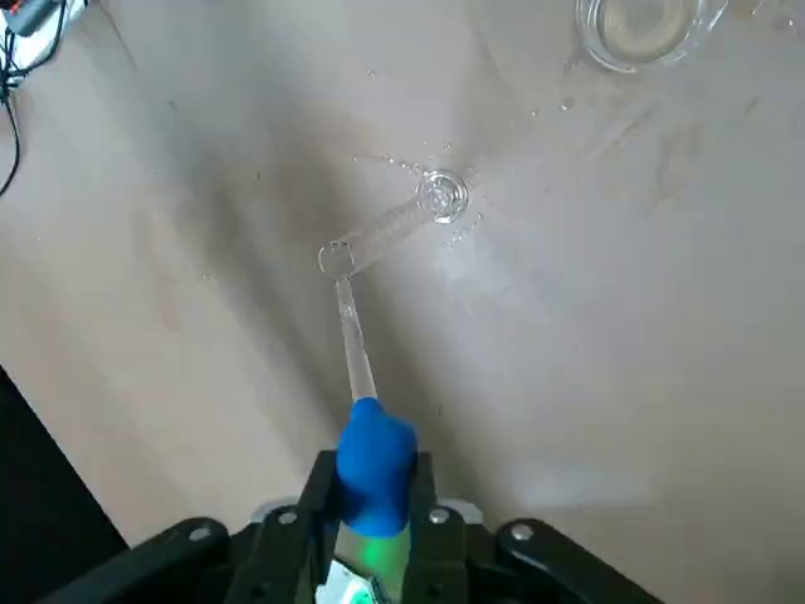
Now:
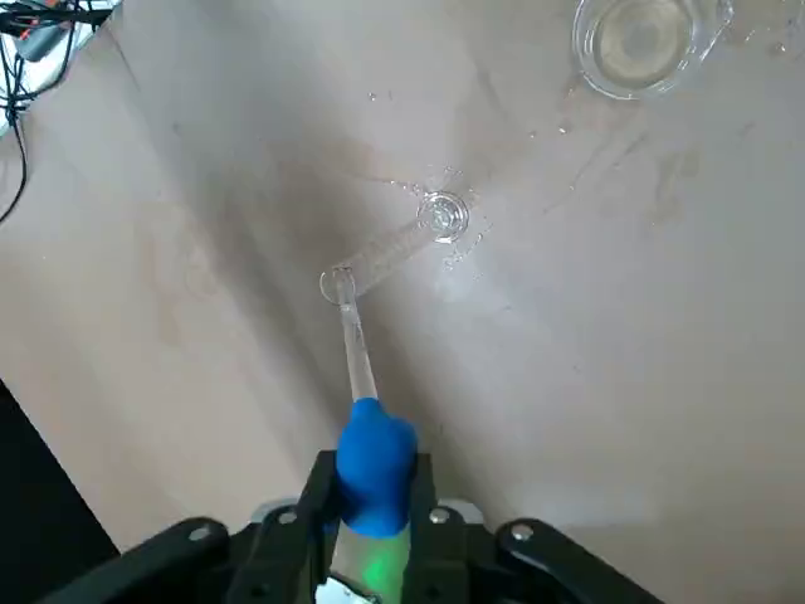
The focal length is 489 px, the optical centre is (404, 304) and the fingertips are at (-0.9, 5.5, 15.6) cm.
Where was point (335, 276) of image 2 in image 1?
[334, 252]
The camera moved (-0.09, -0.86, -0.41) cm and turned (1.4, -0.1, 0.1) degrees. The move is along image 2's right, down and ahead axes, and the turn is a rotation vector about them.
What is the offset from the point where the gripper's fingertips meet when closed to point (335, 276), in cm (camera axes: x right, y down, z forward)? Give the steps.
Match in image 1: (334, 252)
Lens distortion: small
Corrected for the turn = (334, 252) rotated by (-1.4, 0.1, -0.1) degrees = (335, 264)
Shift in y = 264 − 276 = -12 px
Pixels from centre = 264 − 304 = -40 px
Depth = (focal length × move down − pixels from centre × move ahead) ÷ shift = (489 × (-0.86) − (-40) × (-0.41)) ÷ (-12) = (-420.54 − 16.4) ÷ (-12) = -436.94 ÷ (-12) = 36.4 cm
Right of the camera = (x − centre x) × depth ÷ focal length = (335 − 404) × 36.4 ÷ 489 = -5.1 cm
Down from the camera = (y − centre y) × depth ÷ focal length = (276 − 304) × 36.4 ÷ 489 = -2.1 cm
From the fingertips = (right, down, depth) − fingertips = (-5.1, -2.1, 36.4) − (-0.9, 5.5, 15.6) = (-4.2, -7.6, 20.8) cm
Between the fingers? no
